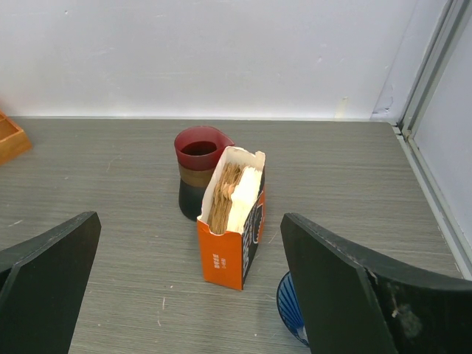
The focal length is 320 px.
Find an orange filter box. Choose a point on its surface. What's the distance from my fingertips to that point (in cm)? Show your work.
Where the fingertips would meet: at (188, 219), depth ≈ 14.9 cm
Orange filter box: at (229, 248), depth ≈ 35.2 cm
Ahead = object depth - fingertip depth = 35.2 - 14.9 = 20.3 cm
Right of the fingertips ≈ 4.2 cm
Down from the fingertips ≈ 5.7 cm
Total distance = √(ahead² + right² + down²) = √(20.3² + 4.2² + 5.7²) = 21.5 cm
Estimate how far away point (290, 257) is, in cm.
13.9
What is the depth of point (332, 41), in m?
0.601
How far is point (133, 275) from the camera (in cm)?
45.5
